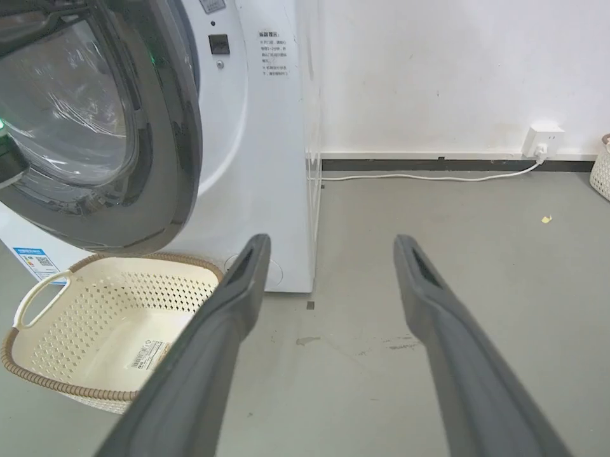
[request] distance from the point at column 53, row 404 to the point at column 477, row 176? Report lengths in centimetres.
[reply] They're about 118.8 cm apart.
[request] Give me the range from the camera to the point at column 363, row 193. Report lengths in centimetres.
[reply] The depth is 95.6 cm.
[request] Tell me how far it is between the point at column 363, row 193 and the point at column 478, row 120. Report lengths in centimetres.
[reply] Straight line: 41.3 cm.
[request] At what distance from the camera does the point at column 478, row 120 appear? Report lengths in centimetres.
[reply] I'd estimate 90.9 cm.
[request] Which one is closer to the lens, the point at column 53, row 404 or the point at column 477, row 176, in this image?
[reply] The point at column 53, row 404 is closest.
